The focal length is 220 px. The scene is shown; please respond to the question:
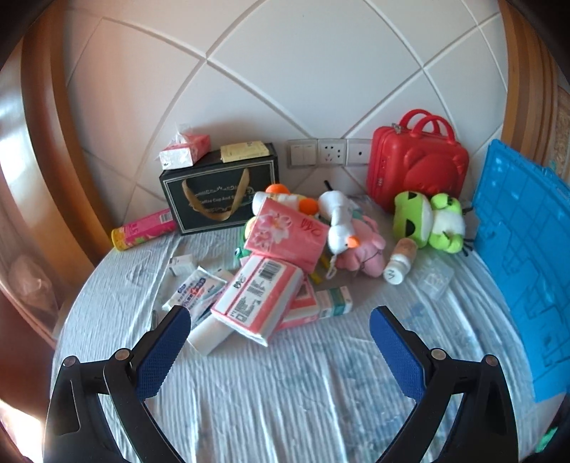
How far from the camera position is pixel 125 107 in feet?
1.32

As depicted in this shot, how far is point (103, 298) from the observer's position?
0.40 metres

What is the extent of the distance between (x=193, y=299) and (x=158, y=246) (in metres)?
0.26

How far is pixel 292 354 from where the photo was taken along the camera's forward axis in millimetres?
321

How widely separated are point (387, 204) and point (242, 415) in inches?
22.27

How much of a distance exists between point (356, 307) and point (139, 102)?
28.27 inches

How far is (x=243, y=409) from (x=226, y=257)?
1.063ft

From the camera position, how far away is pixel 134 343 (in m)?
0.33

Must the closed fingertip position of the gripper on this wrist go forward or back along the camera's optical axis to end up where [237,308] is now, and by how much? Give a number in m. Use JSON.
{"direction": "forward", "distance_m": 0.146}

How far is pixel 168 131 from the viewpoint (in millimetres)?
481

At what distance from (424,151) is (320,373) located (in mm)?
524

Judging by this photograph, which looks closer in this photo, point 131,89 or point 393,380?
point 393,380

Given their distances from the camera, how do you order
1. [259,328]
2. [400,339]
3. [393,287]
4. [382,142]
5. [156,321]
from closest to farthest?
[400,339], [259,328], [156,321], [393,287], [382,142]

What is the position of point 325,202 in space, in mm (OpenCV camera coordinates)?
(77, -73, 381)

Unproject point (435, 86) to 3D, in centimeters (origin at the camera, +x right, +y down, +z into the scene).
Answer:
(47.2, -48.4, 41.5)

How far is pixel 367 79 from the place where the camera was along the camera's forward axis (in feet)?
1.41

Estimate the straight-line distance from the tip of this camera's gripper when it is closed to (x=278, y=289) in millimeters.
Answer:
167

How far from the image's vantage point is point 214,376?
0.29 m

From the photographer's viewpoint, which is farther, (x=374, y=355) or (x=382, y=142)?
(x=382, y=142)

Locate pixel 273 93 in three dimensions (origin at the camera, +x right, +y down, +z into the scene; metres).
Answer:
(-0.021, -0.374, 0.454)

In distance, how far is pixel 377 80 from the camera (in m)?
0.43

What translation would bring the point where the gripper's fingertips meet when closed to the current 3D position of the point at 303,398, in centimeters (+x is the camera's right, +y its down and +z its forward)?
(3.2, 19.3, 13.4)

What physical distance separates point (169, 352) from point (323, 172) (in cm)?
61.3

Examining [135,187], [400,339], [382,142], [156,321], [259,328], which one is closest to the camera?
[400,339]

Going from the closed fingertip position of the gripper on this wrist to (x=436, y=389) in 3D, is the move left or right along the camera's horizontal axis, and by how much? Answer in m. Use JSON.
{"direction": "right", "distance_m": 0.050}

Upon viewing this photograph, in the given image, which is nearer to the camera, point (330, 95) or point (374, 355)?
point (374, 355)

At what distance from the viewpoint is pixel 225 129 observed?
50.6cm
